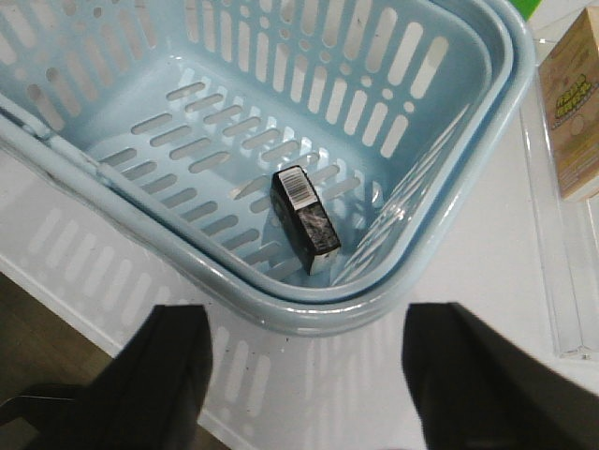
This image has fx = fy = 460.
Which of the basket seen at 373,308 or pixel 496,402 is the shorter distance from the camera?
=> Pixel 496,402 is nearer the lens.
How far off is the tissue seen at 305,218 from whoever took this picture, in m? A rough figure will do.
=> About 0.33m from the camera.
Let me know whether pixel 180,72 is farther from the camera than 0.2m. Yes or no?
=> Yes.
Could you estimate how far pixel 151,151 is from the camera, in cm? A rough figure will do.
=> Estimated at 41cm.
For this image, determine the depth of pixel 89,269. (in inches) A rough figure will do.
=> Close to 15in.
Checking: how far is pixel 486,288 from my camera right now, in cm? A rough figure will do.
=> I'd estimate 39cm.
